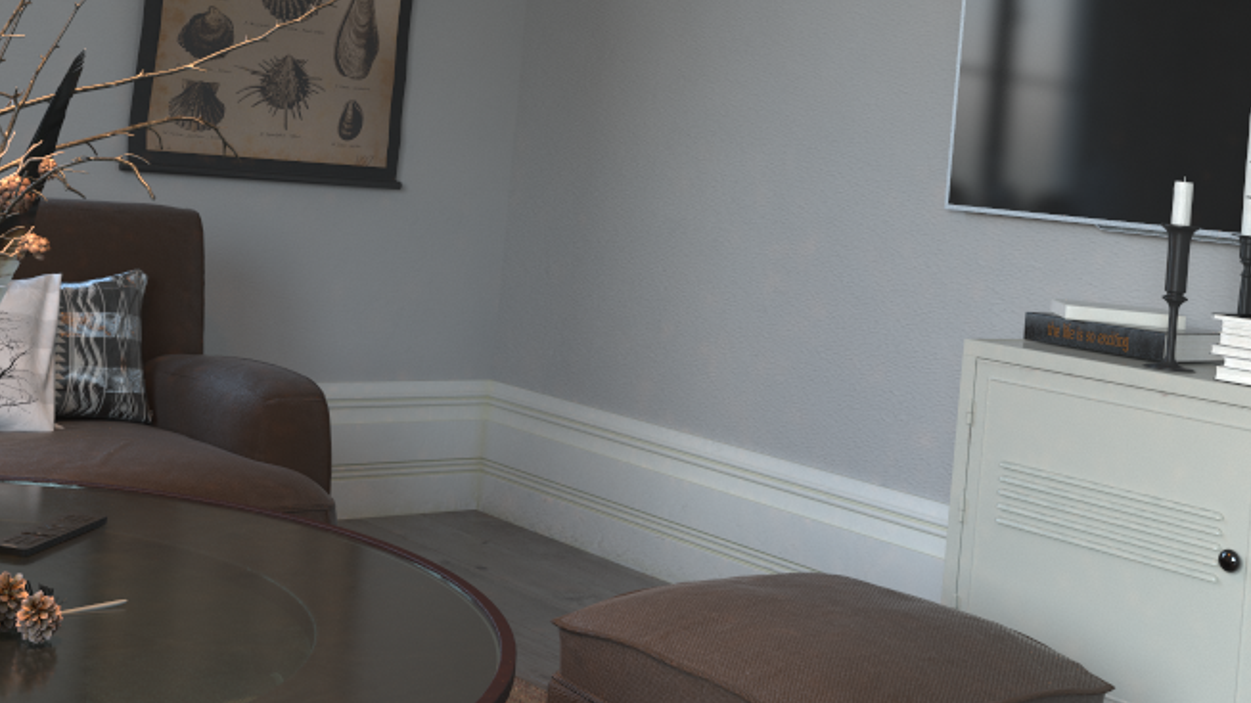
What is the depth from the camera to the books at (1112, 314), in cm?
296.4
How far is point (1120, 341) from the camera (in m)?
2.921
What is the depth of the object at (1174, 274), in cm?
271.4
